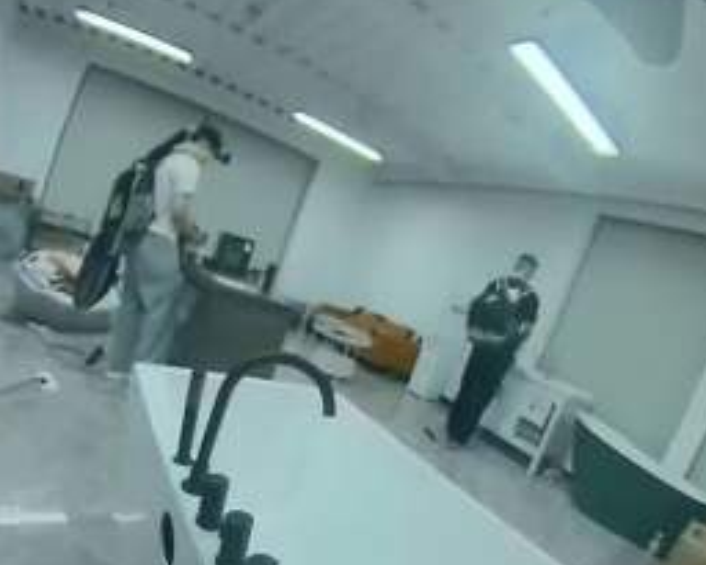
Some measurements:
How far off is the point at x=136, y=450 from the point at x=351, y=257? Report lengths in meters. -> 5.40
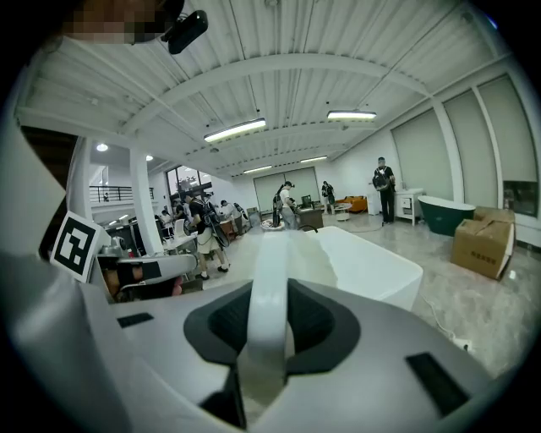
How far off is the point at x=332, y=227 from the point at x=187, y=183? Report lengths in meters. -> 7.43
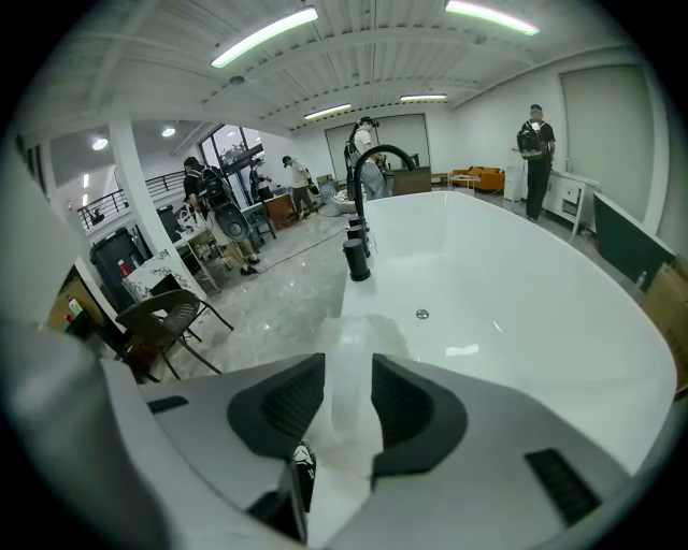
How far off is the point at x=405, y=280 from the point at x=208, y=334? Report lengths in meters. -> 1.71
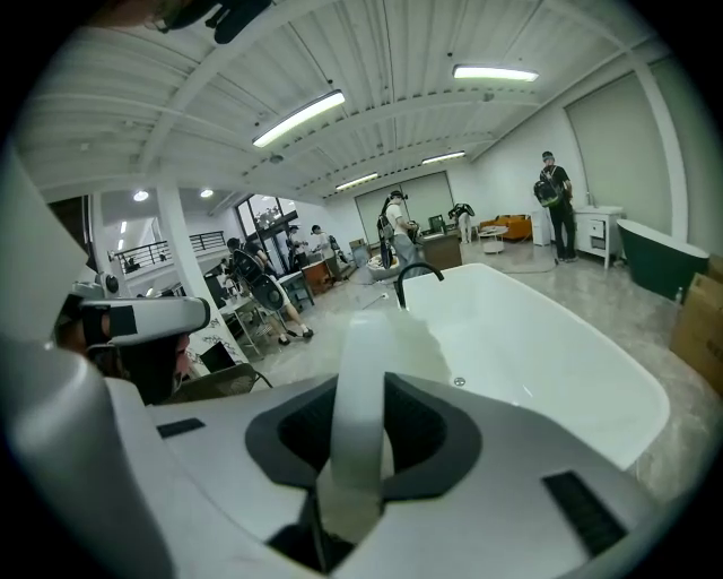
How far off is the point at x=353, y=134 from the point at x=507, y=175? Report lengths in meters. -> 3.92
